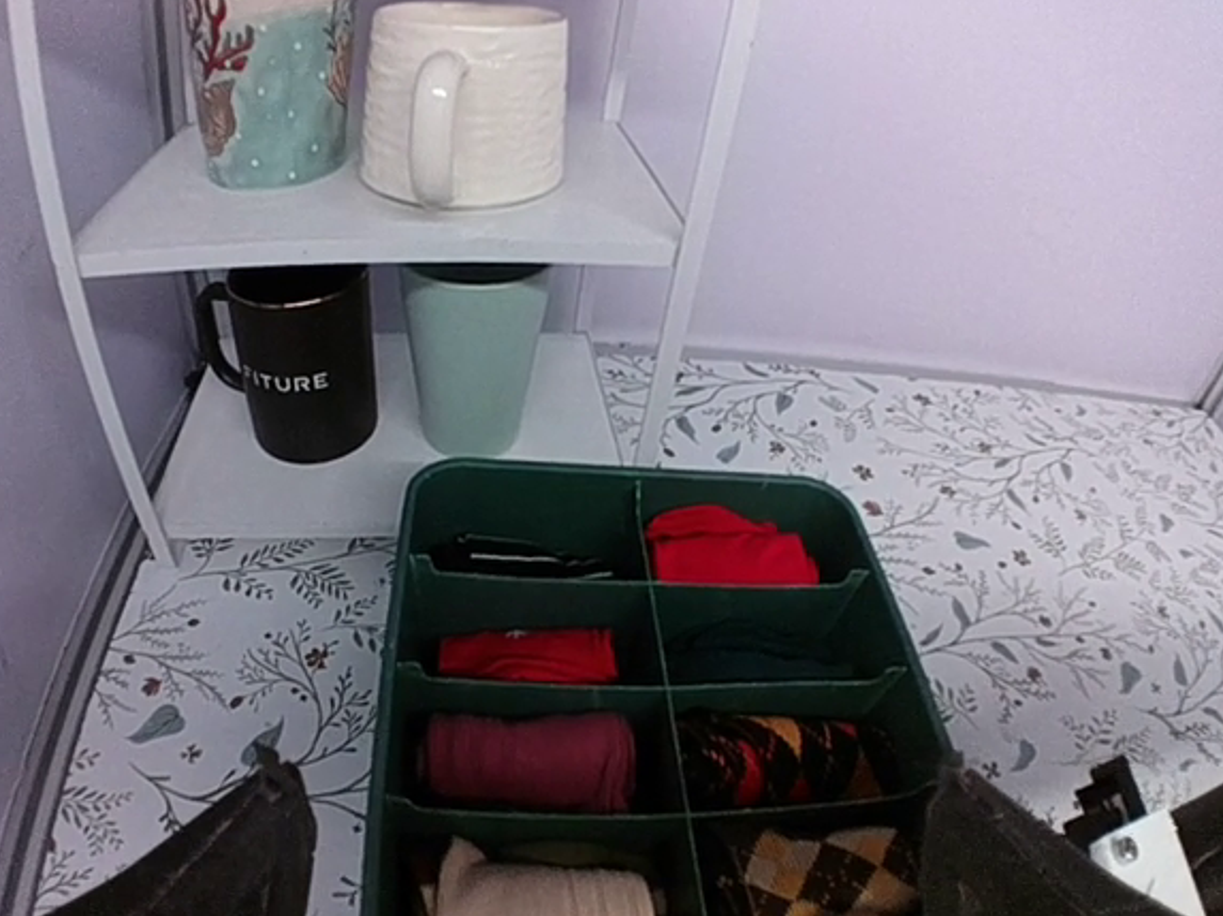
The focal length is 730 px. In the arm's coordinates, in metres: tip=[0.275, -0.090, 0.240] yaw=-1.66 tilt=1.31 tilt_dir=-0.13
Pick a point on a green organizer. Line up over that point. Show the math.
Green organizer: at (588, 511)
Spot straight below the gripper: below the picture
Gap right in the picture ≈ 0.010 m
Gap up in the picture ≈ 0.232 m
Picture right, in the arm's axes = (cos(yaw), sin(yaw)) = (cos(-1.66), sin(-1.66)) = (-0.089, -0.996)
Picture up, in the arm's axes = (-sin(yaw), cos(yaw)) = (0.996, -0.089)
Move = gap right × picture right + gap up × picture up = 0.010 × (-0.089, -0.996) + 0.232 × (0.996, -0.089) = (0.230, -0.031) m
Goal = tip + move = (0.275, -0.090) + (0.230, -0.031) = (0.505, -0.121) m
Length of the move = √(0.230² + (-0.031)²) = 0.232 m
Lined up before moving (within 0.02 m)? 0.232 ≥ 0.02, so no
